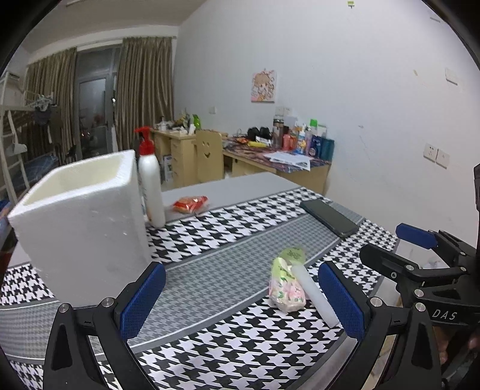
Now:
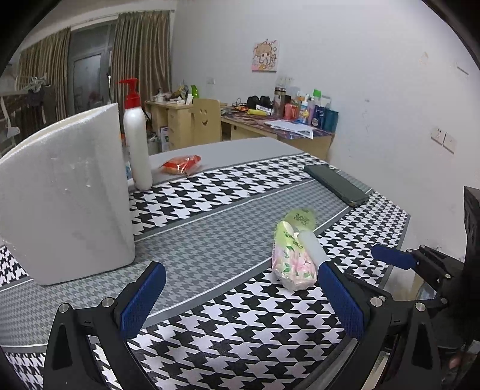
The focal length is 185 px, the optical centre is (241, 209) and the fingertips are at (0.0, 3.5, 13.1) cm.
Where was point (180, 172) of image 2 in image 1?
[189, 211]
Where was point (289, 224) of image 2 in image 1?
[283, 259]
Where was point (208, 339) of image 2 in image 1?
[220, 349]
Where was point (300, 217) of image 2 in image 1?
[292, 253]
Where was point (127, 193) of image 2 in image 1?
[144, 232]
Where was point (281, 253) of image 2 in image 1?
[276, 284]
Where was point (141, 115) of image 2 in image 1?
[155, 161]
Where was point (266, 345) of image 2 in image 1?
[265, 353]
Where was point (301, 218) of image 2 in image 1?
[293, 254]
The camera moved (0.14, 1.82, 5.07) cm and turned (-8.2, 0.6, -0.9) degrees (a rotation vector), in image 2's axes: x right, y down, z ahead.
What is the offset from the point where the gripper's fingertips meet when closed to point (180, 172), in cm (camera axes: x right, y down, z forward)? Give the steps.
Same point in image 1: (189, 211)
Lens distortion: too large to triangulate
Depth ≈ 33.3 cm
Right of the camera ≈ -11.6 cm
Down from the camera ≈ -7.0 cm
From the fingertips = (right, down, depth) − fingertips = (-11.6, -7.0, 33.3) − (0.0, 3.5, 13.1) = (-11.6, -10.5, 20.2) cm
Between the fingers? no
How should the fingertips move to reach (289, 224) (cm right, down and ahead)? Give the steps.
Same point in image 1: (283, 259)
Lens distortion: too large to triangulate
Depth ≈ 20.4 cm
Right of the camera = (x − centre x) × depth ÷ focal length = (289 − 241) × 20.4 ÷ 185 = 5.3 cm
Down from the camera = (y − centre y) × depth ÷ focal length = (224 − 209) × 20.4 ÷ 185 = 1.7 cm
From the fingertips = (right, down, depth) − fingertips = (5.3, 1.7, 20.4) − (0.0, 3.5, 13.1) = (5.3, -1.8, 7.3) cm
Between the fingers? no
